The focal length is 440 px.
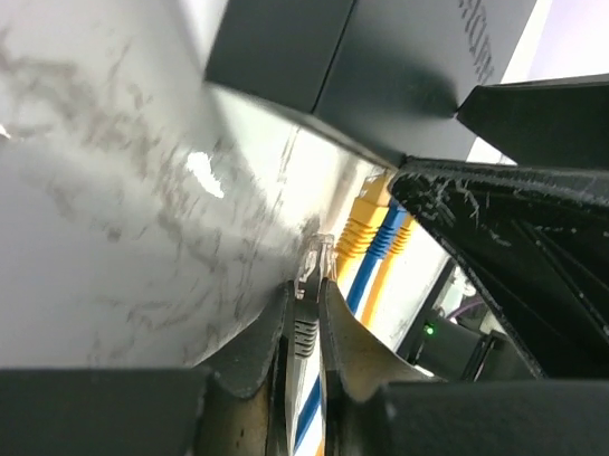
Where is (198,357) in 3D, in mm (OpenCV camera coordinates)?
(-30, 36, 121)

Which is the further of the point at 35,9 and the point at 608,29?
the point at 608,29

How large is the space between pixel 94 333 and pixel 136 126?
0.041m

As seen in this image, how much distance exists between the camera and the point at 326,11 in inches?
2.72

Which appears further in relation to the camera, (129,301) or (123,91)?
(129,301)

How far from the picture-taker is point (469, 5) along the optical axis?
0.374 ft

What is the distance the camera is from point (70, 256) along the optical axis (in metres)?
0.073

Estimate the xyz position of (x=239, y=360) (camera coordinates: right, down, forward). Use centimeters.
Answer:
(-1.2, 2.4, 8.1)

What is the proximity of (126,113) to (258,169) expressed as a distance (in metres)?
0.042

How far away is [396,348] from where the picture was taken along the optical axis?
0.450 meters

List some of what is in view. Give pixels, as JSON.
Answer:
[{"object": "dark grey boot", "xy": [305, 336]}]

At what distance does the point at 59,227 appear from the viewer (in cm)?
6.9

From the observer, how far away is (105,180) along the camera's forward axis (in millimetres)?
73

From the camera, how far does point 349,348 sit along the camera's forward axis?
8.7 centimetres

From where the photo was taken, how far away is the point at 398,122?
0.106 m

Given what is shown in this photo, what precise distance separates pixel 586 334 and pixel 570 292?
14mm

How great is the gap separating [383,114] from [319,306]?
0.051 meters

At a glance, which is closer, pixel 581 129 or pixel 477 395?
pixel 477 395
